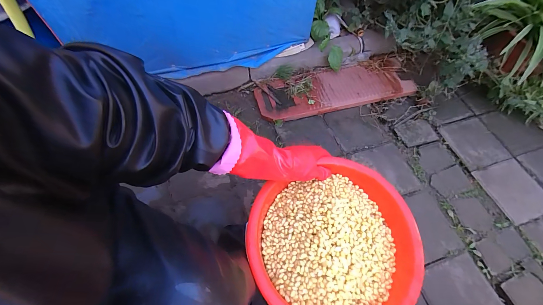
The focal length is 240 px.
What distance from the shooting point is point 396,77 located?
1025 mm

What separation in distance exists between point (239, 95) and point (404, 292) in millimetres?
824

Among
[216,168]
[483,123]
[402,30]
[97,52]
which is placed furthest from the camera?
[483,123]

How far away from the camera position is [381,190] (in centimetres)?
52.4

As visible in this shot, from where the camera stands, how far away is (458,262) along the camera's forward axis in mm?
701

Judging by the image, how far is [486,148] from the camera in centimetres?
90.4

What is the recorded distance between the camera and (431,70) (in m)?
1.035

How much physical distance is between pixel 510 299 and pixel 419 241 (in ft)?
1.574

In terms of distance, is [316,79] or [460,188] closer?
[460,188]

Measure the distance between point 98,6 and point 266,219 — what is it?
0.709m

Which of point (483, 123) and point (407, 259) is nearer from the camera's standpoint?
point (407, 259)

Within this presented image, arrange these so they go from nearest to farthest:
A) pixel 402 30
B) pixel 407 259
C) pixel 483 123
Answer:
1. pixel 407 259
2. pixel 402 30
3. pixel 483 123

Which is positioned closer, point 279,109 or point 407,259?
point 407,259

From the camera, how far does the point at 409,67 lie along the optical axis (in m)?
1.070

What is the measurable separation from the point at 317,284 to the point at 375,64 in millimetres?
933

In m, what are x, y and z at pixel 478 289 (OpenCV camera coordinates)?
(0.568, 0.375, 0.669)

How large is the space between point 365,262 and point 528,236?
0.671 metres

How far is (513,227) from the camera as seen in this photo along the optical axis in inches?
29.69

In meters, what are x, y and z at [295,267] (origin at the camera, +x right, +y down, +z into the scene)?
(0.045, 0.213, 0.452)

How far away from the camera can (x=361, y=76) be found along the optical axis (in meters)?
1.017

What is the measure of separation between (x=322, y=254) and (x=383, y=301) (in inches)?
5.89

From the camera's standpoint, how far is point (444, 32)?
0.866 metres

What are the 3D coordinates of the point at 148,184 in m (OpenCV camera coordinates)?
(-0.169, 0.044, 0.336)
